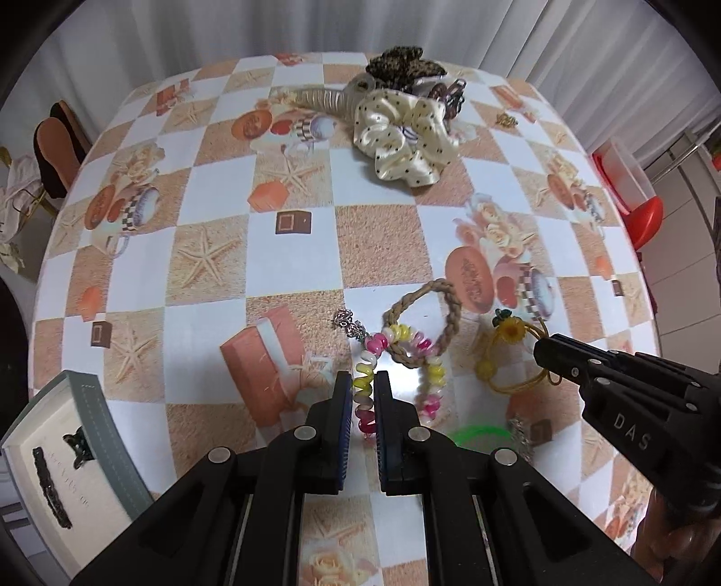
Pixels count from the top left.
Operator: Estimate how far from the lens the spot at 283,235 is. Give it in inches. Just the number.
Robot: 7.3
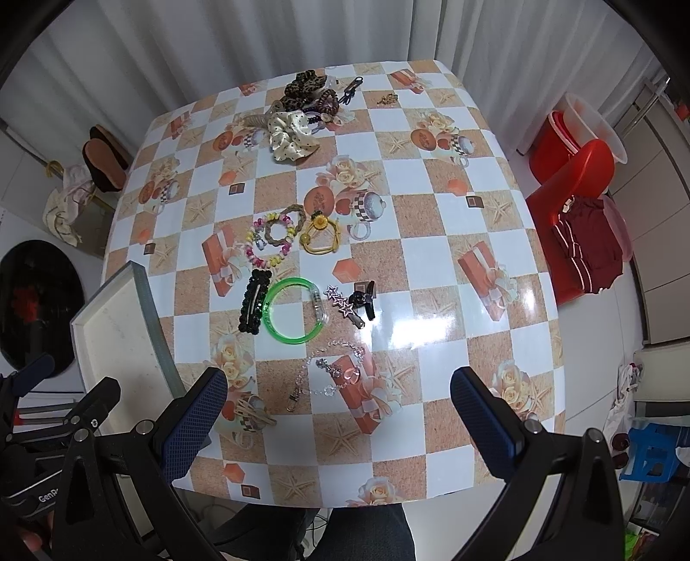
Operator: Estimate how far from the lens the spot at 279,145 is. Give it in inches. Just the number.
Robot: 13.4
